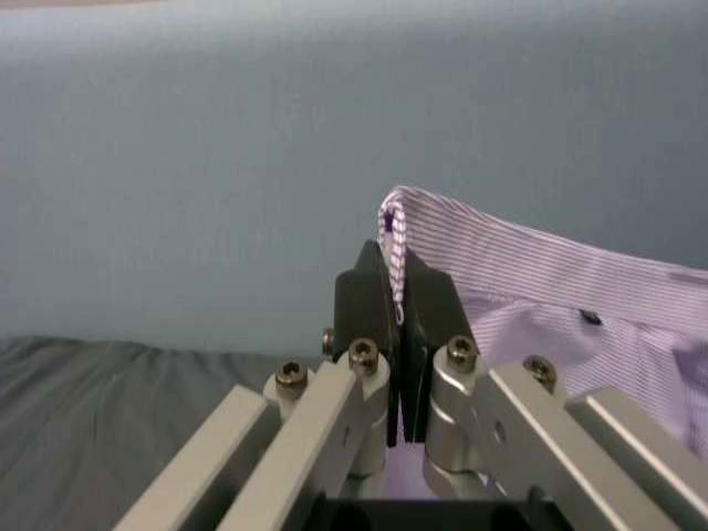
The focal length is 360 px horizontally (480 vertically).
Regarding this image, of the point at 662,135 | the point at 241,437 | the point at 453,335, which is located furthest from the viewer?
the point at 662,135

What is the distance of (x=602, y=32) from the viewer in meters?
0.375

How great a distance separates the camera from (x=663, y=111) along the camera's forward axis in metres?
0.400

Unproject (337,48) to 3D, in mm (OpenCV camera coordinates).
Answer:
(-15, -189, 409)

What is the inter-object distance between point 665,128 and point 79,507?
693 millimetres

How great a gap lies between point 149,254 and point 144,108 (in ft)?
0.548

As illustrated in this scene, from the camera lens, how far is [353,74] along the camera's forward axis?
0.419m

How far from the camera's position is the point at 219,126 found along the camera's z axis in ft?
1.505

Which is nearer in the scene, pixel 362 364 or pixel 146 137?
pixel 362 364

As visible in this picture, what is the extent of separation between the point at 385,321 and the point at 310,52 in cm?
37.2

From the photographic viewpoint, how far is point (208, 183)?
0.489 m

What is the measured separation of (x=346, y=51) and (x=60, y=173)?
42.4 centimetres

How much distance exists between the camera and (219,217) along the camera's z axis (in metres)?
0.507

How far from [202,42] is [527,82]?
37.7 cm

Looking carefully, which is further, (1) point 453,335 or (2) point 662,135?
(2) point 662,135

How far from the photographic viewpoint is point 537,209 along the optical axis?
45.5 cm

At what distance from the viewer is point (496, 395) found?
0.078 m

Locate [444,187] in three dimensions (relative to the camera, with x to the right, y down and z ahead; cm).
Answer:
(11.9, -7.7, 45.8)

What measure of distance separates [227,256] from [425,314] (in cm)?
47.4

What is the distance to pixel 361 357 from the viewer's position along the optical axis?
3.61 inches

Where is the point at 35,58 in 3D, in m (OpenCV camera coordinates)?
(-0.393, -0.196, 0.443)

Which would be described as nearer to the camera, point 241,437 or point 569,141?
point 241,437

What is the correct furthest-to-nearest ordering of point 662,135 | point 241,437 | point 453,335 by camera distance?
1. point 662,135
2. point 453,335
3. point 241,437
